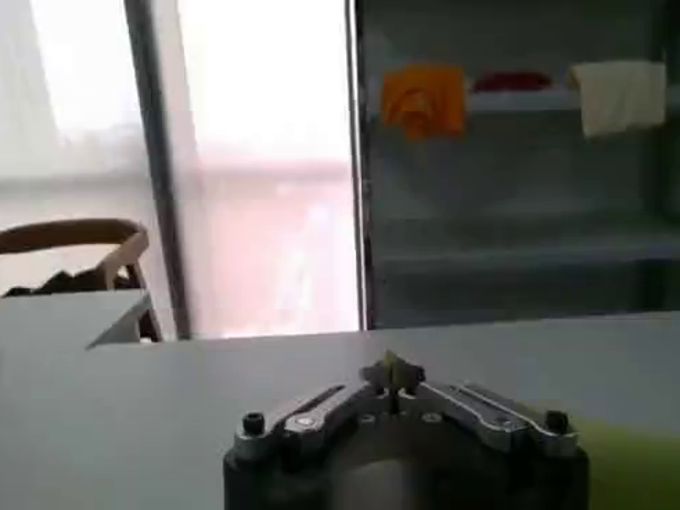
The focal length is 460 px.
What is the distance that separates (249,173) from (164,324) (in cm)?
68.0

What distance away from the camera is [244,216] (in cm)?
165.9

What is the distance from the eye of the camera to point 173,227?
5.506 feet

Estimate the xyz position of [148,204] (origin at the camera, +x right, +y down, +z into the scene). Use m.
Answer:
(-0.686, -0.182, 1.682)

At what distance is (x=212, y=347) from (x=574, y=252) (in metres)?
0.877

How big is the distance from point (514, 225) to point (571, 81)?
0.431 meters

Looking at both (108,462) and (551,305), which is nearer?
(108,462)

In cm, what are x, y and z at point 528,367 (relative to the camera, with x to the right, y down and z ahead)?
(18.8, 11.3, 44.5)

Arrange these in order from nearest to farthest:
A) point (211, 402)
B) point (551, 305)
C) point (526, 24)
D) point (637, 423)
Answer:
point (637, 423) → point (211, 402) → point (526, 24) → point (551, 305)

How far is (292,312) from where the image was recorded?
173.4 cm

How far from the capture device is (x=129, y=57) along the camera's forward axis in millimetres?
1559

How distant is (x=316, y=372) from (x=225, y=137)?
1295 millimetres

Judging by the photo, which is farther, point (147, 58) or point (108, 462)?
point (147, 58)

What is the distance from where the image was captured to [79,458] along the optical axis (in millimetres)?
363

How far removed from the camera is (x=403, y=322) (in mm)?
1472

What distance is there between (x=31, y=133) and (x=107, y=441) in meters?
1.633

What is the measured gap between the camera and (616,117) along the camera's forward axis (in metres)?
0.989

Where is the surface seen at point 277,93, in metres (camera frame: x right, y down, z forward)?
(-0.205, -0.537, 1.538)

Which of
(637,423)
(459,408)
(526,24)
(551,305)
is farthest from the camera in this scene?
(551,305)

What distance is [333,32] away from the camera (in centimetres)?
146.7

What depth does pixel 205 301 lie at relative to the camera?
1.752 m

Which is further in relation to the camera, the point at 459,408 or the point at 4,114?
the point at 4,114

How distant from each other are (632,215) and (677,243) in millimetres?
285
